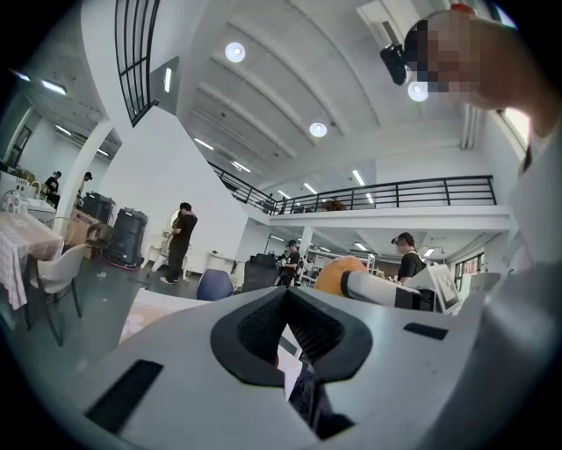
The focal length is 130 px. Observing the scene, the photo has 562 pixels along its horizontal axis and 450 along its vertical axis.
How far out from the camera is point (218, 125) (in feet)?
16.30

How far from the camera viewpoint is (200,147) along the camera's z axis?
6266 millimetres

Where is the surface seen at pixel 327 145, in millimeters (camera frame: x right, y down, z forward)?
(1900, -3351, 5065)

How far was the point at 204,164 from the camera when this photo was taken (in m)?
2.95

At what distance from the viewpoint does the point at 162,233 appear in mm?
2222

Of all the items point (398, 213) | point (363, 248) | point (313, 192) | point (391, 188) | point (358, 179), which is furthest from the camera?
point (313, 192)

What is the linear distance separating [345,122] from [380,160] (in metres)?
1.97

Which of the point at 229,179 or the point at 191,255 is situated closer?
the point at 191,255

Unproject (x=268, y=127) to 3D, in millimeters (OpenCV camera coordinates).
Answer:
(-640, -4231, 5112)

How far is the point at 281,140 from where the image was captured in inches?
222.23

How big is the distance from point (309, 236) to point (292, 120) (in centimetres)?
446.2

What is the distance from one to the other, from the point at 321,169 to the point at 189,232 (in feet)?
16.60

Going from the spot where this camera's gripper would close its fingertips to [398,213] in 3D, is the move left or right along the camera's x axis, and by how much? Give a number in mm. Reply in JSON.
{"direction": "right", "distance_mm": 2611}

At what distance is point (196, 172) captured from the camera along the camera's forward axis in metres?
2.82

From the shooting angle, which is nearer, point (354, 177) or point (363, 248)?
point (363, 248)

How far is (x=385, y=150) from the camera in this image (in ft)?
10.95

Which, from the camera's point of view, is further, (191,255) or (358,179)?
(358,179)

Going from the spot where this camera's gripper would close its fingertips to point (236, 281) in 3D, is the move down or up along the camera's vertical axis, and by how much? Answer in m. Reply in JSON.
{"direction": "down", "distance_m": 1.403}

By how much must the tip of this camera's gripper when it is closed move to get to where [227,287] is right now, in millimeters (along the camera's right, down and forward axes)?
(-639, 689, 1268)

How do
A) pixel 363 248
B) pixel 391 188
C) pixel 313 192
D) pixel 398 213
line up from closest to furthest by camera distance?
pixel 398 213 < pixel 391 188 < pixel 363 248 < pixel 313 192

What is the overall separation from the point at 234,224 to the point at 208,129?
5627mm

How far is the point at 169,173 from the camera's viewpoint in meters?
2.39

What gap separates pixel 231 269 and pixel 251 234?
3049mm

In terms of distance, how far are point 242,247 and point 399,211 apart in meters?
5.92

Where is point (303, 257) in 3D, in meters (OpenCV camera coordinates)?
(0.653, 1.065, 4.100)

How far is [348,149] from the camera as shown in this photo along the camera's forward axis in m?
4.37

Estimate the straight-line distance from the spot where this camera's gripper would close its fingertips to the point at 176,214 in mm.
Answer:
3432
